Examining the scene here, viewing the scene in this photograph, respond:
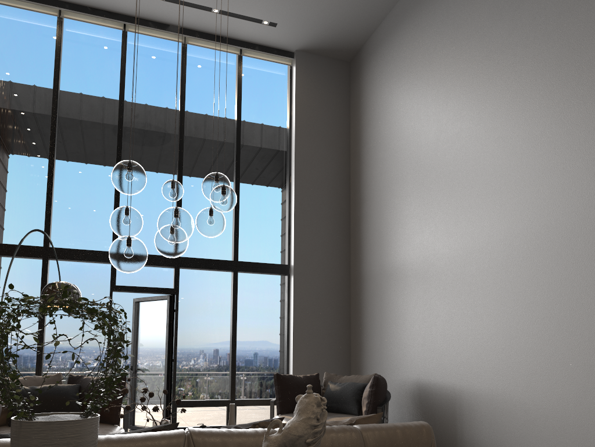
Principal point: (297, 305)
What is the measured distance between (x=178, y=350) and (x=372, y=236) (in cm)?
325

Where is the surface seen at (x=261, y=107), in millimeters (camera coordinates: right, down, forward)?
(-578, -3155, 8099)

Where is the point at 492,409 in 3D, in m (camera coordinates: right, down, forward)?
(1.88, 0.99, 4.91)

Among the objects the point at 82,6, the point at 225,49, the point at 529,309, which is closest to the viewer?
the point at 529,309

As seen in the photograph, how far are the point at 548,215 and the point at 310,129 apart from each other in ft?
15.2

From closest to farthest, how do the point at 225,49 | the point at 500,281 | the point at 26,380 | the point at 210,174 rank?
the point at 210,174, the point at 500,281, the point at 26,380, the point at 225,49

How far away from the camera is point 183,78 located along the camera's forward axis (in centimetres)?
760

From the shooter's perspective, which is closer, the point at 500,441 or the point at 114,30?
the point at 500,441

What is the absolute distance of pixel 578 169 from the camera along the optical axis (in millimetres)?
4099

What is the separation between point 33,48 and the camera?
7.04 meters

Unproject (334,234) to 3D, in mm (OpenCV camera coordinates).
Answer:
(582, -1128, 8025)

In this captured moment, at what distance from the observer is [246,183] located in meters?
7.89

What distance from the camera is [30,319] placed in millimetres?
6708

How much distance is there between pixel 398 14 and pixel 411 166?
2269mm

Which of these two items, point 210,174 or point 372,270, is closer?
point 210,174

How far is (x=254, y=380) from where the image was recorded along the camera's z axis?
765 centimetres

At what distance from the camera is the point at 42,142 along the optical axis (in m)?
6.96

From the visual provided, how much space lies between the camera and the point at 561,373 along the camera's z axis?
4.17 meters

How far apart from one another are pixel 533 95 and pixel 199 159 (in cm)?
476

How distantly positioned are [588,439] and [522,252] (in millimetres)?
1692

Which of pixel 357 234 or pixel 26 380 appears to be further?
pixel 357 234

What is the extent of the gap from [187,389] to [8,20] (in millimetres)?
5638

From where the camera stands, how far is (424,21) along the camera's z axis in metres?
6.34
